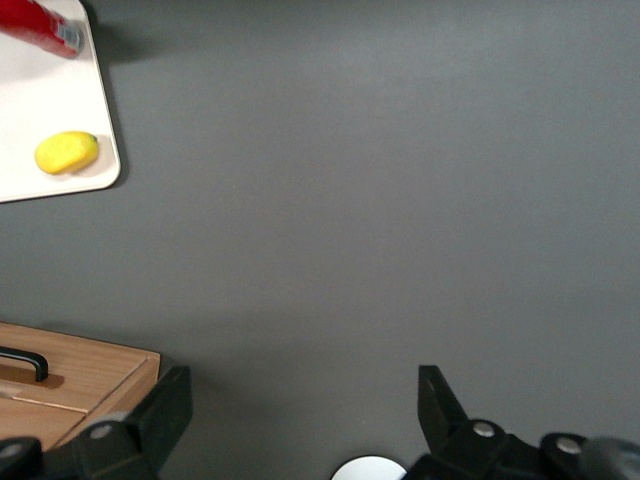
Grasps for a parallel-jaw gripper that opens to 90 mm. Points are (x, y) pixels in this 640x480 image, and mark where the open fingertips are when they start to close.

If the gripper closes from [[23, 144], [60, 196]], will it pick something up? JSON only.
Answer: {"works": false, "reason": "slips"}

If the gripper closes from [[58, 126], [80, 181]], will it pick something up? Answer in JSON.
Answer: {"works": true}

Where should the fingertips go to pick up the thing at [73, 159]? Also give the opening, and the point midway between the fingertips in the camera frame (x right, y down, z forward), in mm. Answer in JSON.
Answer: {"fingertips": [[59, 130], [86, 174]], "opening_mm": 70, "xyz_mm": [-360, -126, 548]}

